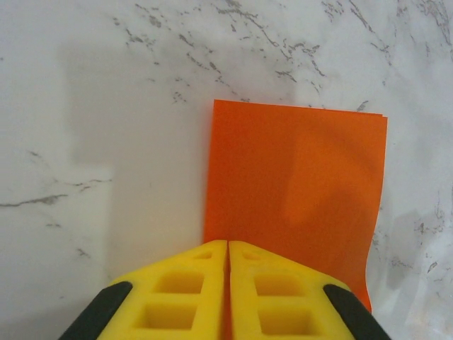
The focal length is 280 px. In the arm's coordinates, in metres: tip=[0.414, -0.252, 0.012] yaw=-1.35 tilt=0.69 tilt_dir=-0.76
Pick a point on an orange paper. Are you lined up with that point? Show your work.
Orange paper: pixel (296, 173)
Spot straight below the gripper: (228, 255)
Gap right in the picture: about 0.029 m
Gap up in the picture: about 0.026 m
Picture right, in the arm's axes = (cos(yaw), sin(yaw)) = (cos(-1.35), sin(-1.35)) = (0.219, -0.976)
Picture up, in the arm's axes = (-sin(yaw), cos(yaw)) = (0.976, 0.219)
Move = gap right * picture right + gap up * picture up = 0.029 * (0.219, -0.976) + 0.026 * (0.976, 0.219) = (0.032, -0.023) m
Goal = tip + move = (0.414, -0.252) + (0.032, -0.023) = (0.446, -0.275) m
Length of the move = sqrt(0.032^2 + (-0.023)^2) = 0.039 m
Lined up (within 0.02 m)? 0.039 >= 0.02, so no
